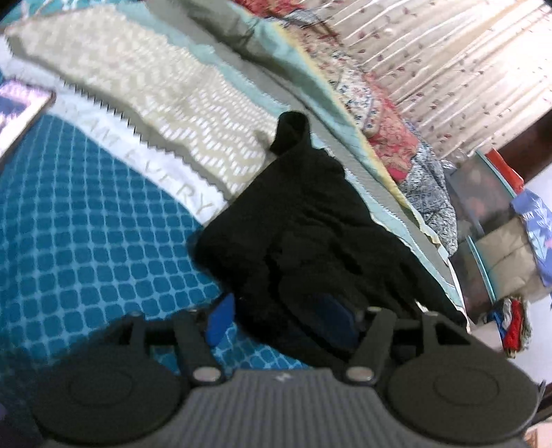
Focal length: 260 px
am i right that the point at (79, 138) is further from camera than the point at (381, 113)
no
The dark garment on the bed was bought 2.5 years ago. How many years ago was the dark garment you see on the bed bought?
2.5 years ago
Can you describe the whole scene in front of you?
A dark garment is spread loosely across a bed covered with a blue and pale patterned cloth. Brightly printed fabrics and patterned cushions or covers are at the far side, and the edge of a phone-like device shows at the left. Your black gripper reaches in from the bottom.
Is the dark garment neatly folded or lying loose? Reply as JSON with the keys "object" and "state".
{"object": "dark garment", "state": "lying loose"}
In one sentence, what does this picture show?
A dark piece of clothing lies on a patterned bedspread, with your black gripper in the foreground.
